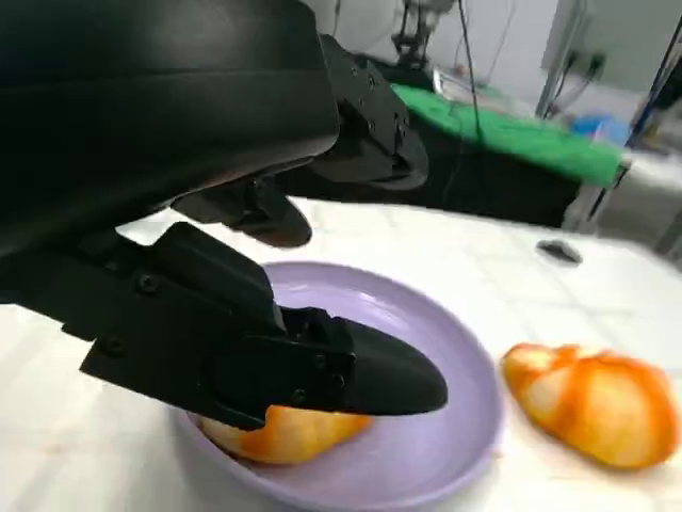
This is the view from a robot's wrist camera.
How much distance separates the camera from the spot at pixel <525, 196>, in millimetres? Number only.
Answer: 788
If you measured from the camera, would the bread at pixel <280, 431> or the plate at pixel <447, 427> be closer?
Answer: bread
How far from the camera would you say the spot at pixel <208, 430> is, in millimetres? Number only.
Answer: 196
How far into the scene is the spot at pixel <33, 326>, counting from the camera, in millimetres? Number only.
Answer: 248
Checking: how far is the spot at pixel <633, 482> from my camera right now, in millimetres? Number only.
Answer: 234
Tell me if the spot at pixel <447, 218> is farther away than the spot at pixel <590, 377>.
Answer: yes
